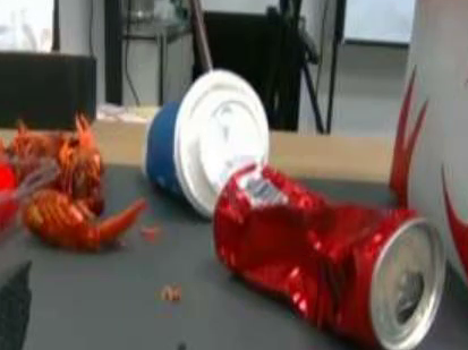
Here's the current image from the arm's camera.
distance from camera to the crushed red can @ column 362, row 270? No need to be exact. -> 272 millimeters
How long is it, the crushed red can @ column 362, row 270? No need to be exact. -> 140 millimeters
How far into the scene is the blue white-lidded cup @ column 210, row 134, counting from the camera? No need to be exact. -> 458 millimeters
